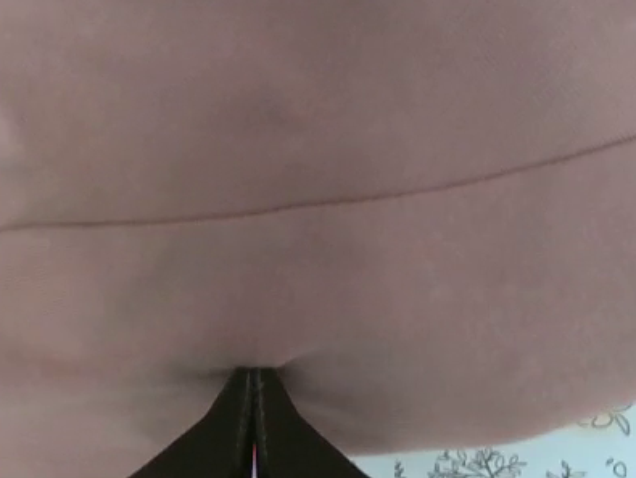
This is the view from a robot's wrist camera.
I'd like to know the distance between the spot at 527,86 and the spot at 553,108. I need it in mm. 7 mm.
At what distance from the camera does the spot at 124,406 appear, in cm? 14.4 cm.
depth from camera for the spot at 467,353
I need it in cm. 14.1 cm.
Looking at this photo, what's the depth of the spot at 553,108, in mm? 122 mm.
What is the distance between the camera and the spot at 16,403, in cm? 14.3 cm.
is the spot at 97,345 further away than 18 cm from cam No.
